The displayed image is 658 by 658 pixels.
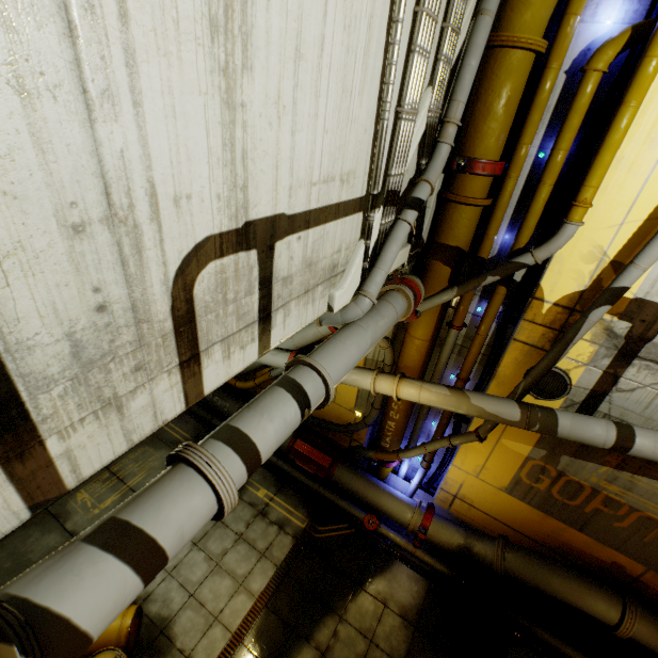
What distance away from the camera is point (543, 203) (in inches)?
224

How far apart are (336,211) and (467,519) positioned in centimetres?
957

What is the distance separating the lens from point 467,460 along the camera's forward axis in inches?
340

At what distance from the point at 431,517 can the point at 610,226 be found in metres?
7.58

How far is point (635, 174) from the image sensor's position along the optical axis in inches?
194

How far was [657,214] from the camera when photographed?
4975mm

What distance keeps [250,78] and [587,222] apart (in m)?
5.72

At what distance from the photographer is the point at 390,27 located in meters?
3.20

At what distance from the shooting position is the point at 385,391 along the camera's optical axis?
754 cm

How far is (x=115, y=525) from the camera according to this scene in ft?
6.68

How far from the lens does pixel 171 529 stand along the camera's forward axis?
2193mm

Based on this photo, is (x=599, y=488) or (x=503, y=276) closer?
(x=503, y=276)

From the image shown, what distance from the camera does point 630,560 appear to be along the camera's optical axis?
24.3 feet

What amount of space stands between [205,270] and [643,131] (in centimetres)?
621

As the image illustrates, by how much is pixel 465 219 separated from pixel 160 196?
221 inches

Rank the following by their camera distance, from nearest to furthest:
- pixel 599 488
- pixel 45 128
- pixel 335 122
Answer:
pixel 45 128
pixel 335 122
pixel 599 488

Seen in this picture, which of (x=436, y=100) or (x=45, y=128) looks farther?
(x=436, y=100)

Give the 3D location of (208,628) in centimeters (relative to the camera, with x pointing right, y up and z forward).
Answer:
(-253, -629, 719)

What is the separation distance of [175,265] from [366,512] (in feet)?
31.4

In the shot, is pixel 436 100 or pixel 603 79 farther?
pixel 603 79

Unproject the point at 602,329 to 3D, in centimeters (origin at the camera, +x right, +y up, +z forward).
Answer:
(480, 0, 593)

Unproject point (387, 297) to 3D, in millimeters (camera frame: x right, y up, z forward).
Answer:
(912, 498, 5277)

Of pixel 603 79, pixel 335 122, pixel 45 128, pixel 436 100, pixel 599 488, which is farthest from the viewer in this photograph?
pixel 599 488
